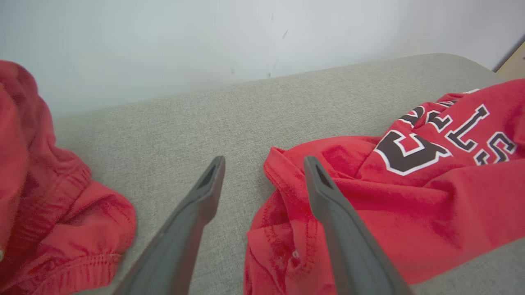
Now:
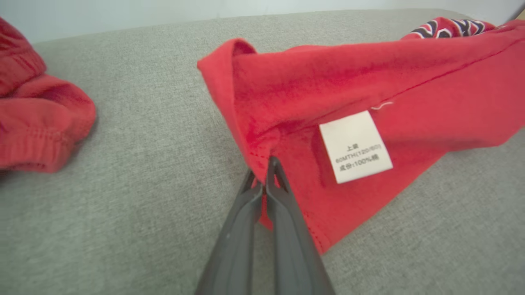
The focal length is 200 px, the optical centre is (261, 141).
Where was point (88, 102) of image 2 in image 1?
[129, 207]
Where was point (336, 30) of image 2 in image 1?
[344, 100]
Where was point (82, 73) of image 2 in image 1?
[119, 165]
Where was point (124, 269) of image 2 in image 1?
out of view
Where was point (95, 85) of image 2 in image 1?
[131, 180]
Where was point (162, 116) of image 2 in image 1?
hidden
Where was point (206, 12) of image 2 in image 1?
[221, 66]
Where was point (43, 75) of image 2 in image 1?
[90, 183]
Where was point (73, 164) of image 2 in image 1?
[120, 272]
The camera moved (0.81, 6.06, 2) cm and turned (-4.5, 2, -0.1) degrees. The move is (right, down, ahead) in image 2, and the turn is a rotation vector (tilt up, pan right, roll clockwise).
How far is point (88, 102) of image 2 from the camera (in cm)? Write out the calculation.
In image 1: (129, 207)
Lens distortion: too large to triangulate
Depth ~ 12.1 cm
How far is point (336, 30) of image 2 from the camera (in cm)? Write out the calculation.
In image 1: (344, 100)
Lens distortion: small
Without the rotation = (344, 100) rotated by (4.5, -2, 0.1) degrees = (338, 84)
Parallax in y = 84 - 30 = 54 px
Pixels from centre = 84 - 141 = -57 px
Depth = (focal length * move down - pixels from centre * move ahead) / parallax = (200 * 6.06 - (-57) * 2) / 54 = (1212 - (-114)) / 54 = 1326 / 54 = 24.6 cm
